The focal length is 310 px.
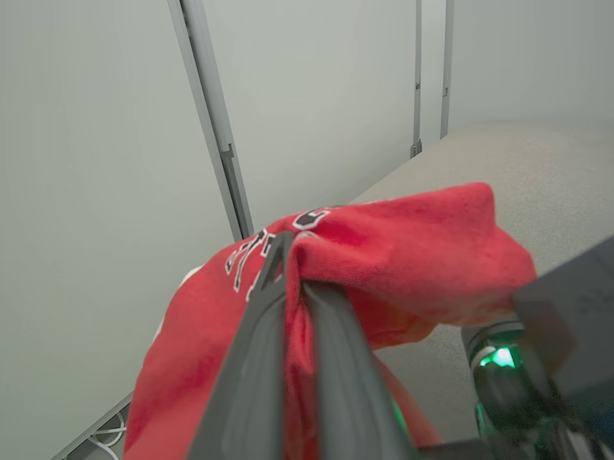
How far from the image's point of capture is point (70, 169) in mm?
509

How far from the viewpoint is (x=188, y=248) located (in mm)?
722

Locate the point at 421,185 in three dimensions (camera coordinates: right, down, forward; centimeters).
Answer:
(26.1, -10.2, 70.9)

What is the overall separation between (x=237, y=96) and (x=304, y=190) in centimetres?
36.9

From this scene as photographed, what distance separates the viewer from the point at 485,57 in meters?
1.154

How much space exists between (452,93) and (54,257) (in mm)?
1453

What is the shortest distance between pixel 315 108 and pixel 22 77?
70.2cm

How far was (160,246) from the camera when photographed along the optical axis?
66.8 cm

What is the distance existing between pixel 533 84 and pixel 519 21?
220 millimetres

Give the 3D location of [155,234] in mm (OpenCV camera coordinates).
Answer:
(-317, 9, 653)

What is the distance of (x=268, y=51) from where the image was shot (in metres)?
0.764

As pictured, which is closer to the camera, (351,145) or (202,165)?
(202,165)

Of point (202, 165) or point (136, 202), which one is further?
point (202, 165)

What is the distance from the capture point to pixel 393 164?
1.446 meters

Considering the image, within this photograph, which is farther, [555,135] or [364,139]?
[364,139]

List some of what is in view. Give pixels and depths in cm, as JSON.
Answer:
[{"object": "seat", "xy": [536, 179], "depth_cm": 63.5}]

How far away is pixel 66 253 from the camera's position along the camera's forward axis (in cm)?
53.1

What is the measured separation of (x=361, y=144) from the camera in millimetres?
1197
